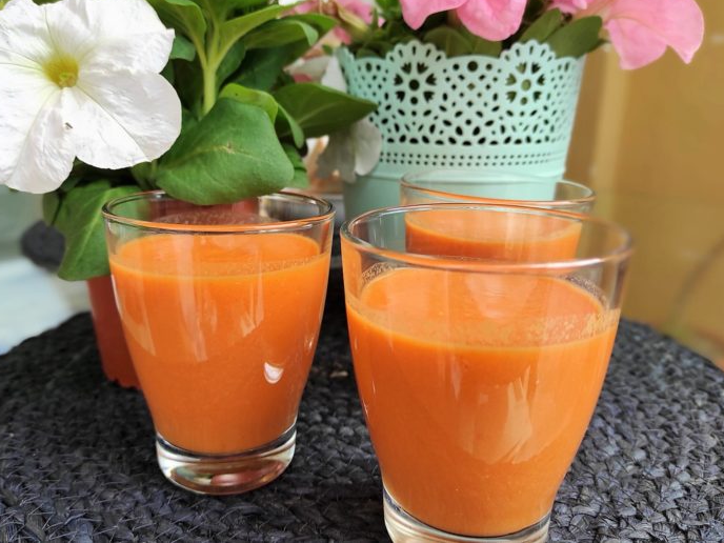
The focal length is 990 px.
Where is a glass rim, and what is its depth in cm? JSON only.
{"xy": [481, 262], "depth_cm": 29.8}
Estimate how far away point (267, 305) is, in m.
0.343
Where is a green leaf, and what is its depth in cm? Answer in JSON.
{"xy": [226, 158], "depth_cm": 35.5}
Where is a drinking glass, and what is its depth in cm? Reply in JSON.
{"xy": [480, 365], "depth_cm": 29.4}
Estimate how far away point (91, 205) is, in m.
0.378
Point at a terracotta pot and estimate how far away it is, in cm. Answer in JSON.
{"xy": [111, 334], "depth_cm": 42.4}
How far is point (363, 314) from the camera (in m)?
0.316
